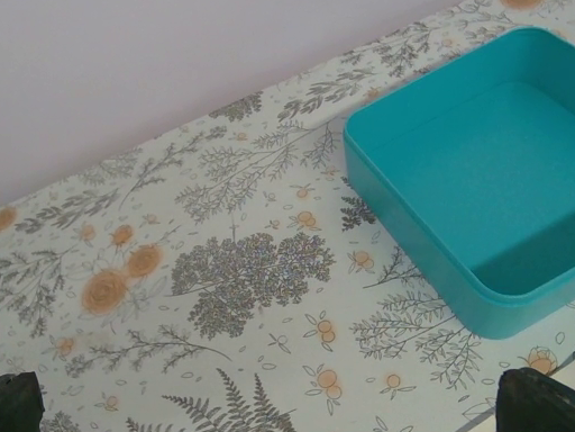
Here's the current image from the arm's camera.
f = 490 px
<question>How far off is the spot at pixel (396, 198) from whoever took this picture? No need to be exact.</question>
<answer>Around 33 cm.</answer>
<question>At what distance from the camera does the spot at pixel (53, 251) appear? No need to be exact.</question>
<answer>Around 43 cm.</answer>
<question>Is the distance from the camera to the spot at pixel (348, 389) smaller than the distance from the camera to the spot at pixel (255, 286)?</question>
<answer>Yep.</answer>
